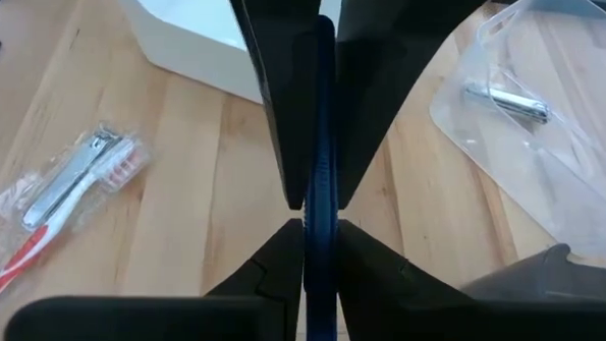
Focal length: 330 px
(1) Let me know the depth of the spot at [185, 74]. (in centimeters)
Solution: about 26.4 centimeters
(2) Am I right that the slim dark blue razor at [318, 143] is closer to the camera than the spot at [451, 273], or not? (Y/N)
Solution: Y
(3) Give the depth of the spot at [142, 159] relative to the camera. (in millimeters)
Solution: about 225 millimeters
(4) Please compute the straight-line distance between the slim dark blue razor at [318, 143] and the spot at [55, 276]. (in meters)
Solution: about 0.191 meters
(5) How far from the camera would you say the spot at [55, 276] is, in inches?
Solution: about 7.4 inches
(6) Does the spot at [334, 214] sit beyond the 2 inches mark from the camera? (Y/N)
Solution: Y
